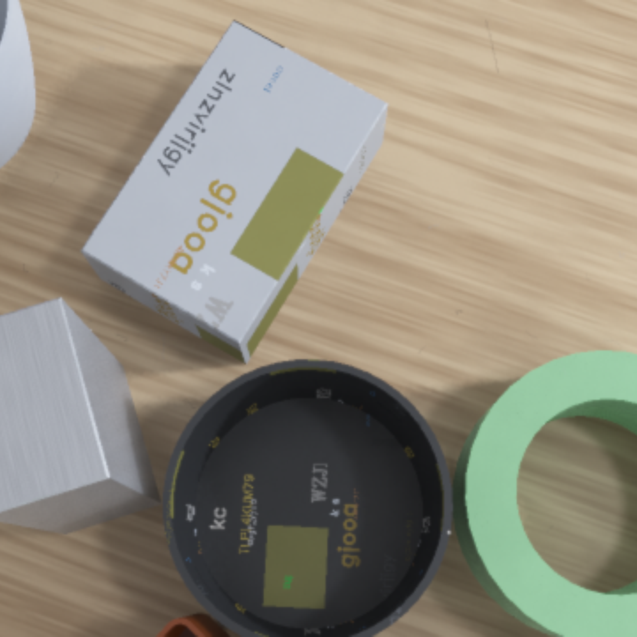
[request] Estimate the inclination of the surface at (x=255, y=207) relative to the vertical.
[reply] 90°.
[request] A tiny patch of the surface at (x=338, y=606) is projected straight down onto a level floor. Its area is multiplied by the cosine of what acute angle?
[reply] 0°.
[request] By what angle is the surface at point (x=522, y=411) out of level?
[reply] 0°.
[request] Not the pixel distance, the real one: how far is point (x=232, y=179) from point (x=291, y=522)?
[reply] 5.8 inches.
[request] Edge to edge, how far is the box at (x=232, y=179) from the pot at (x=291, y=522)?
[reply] 0.6 inches.
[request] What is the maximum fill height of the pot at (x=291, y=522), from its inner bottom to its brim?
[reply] 2.3 inches.
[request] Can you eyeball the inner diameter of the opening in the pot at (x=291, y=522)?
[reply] 4.1 inches.
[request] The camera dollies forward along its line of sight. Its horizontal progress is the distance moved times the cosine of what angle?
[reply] 77°.
